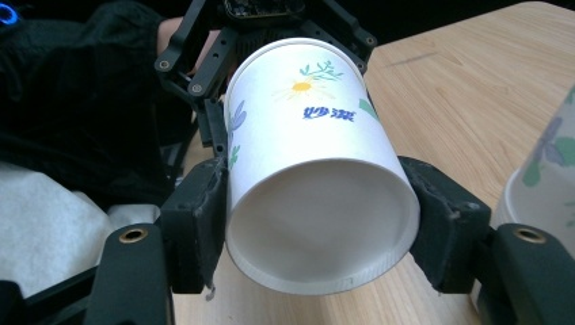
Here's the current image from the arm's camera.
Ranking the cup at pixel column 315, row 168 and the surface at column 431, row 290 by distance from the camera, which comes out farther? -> the surface at column 431, row 290
